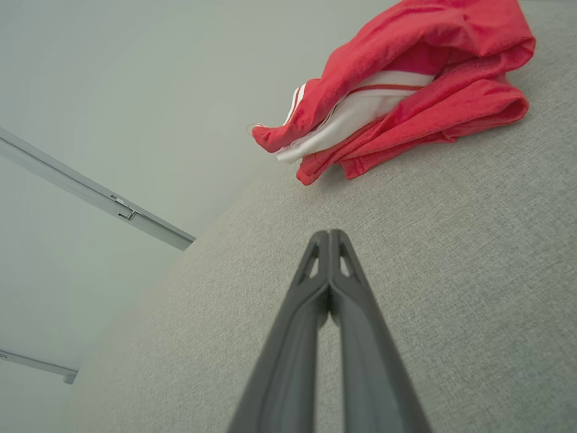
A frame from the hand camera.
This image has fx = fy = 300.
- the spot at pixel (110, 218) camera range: 85.2 cm
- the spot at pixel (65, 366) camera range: 126.8 cm
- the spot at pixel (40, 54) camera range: 58.8 cm
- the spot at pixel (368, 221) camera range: 22.4 cm
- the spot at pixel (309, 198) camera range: 30.3 cm
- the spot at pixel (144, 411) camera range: 32.6 cm
